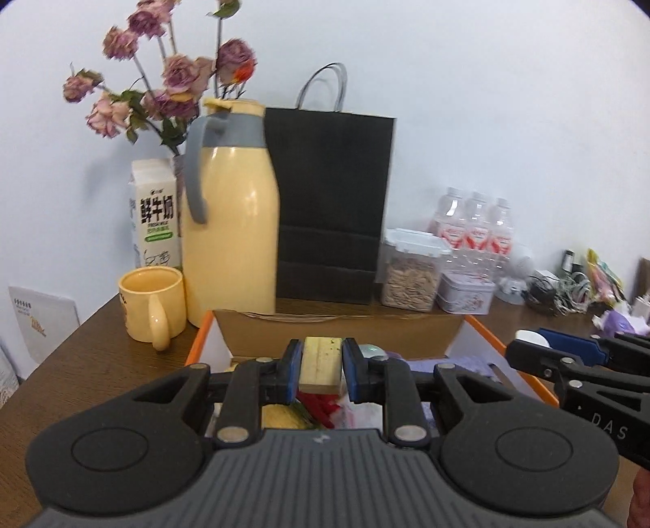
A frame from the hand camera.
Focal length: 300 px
distance from the orange-edged box seen at (195, 345) to the matte black paper bag seen at (331, 199) ... 32 cm
farther from viewpoint the orange-edged box seen at (195, 345) vs the matte black paper bag seen at (331, 199) ... The matte black paper bag
estimated depth of the glossy yellow flask seen at (233, 227) ... 36 cm
camera range to the brown worktop seen at (94, 365) ... 28 cm
depth of the point at (444, 375) ... 9 cm
straight-line distance the brown worktop seen at (94, 365) to the glossy yellow flask seen at (233, 227) ... 26 cm
spatial distance the point at (430, 25) to the point at (135, 322) ... 76 cm
the point at (430, 25) z distance from camera ... 46 cm
